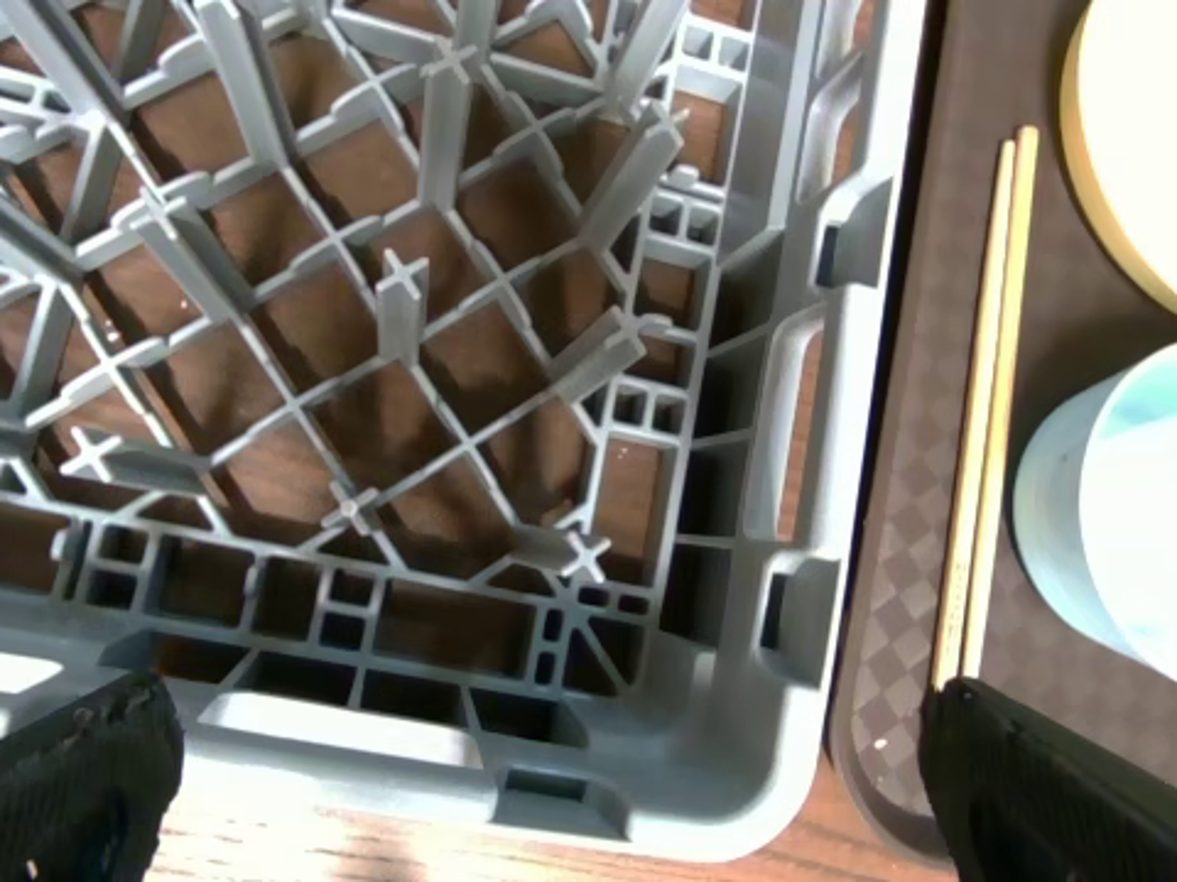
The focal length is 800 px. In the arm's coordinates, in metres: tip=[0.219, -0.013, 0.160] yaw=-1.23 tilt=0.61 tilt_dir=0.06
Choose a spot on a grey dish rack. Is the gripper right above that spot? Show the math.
Grey dish rack: at (599, 721)
Where the gripper would land: (441, 610)
Gap right in the image ≈ 0.043 m
Gap up in the image ≈ -0.028 m
Image right, in the arm's axes = (cos(yaw), sin(yaw)) = (cos(-1.23), sin(-1.23)) = (0.334, -0.942)
Image up, in the arm's axes = (-sin(yaw), cos(yaw)) = (0.942, 0.334)
Move = gap right × image right + gap up × image up = 0.043 × (0.334, -0.942) + (-0.028) × (0.942, 0.334) = (-0.012, -0.050) m
New position = tip + move = (0.219, -0.013) + (-0.012, -0.050) = (0.207, -0.063) m
Length of the move = √((-0.012)² + (-0.050)²) = 0.051 m
Lined up (within 0.02 m)? 0.051 ≥ 0.02, so no
